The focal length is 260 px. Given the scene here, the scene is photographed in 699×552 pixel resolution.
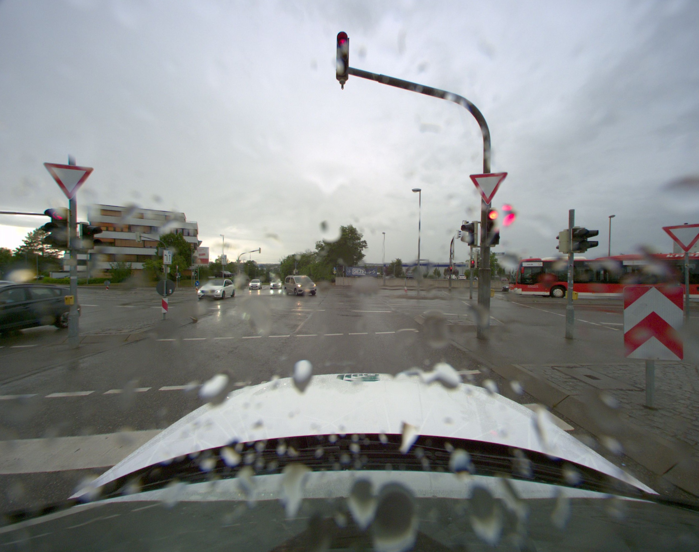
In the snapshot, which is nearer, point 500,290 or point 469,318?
point 469,318

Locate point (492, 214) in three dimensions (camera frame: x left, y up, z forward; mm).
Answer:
(-3205, 1362, 6058)

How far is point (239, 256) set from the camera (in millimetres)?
42237

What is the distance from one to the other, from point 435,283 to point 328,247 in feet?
77.3

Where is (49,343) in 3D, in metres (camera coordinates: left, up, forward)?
(7.53, -1.68, 6.45)

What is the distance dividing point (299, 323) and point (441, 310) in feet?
21.2

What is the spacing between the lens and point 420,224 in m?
19.9

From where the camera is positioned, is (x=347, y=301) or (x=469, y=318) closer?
(x=469, y=318)

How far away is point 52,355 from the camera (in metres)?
5.37

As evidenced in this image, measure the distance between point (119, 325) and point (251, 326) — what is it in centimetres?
403

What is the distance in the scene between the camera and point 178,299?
9027 mm

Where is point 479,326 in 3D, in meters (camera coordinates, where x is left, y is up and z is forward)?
(-3.03, -1.26, 6.36)

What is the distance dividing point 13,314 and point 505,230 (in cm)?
1314

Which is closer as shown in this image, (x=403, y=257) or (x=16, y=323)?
(x=16, y=323)

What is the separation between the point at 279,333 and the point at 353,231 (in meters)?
43.2

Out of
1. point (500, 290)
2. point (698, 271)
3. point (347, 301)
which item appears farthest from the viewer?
point (500, 290)

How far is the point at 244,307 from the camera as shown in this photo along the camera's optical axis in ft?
46.0

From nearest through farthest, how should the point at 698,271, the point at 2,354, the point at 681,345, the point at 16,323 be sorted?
the point at 2,354, the point at 681,345, the point at 16,323, the point at 698,271

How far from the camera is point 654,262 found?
1916cm

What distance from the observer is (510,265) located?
22.2 meters

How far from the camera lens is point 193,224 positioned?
61978 millimetres

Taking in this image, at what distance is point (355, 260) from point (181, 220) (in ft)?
141

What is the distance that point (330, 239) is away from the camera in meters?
53.0
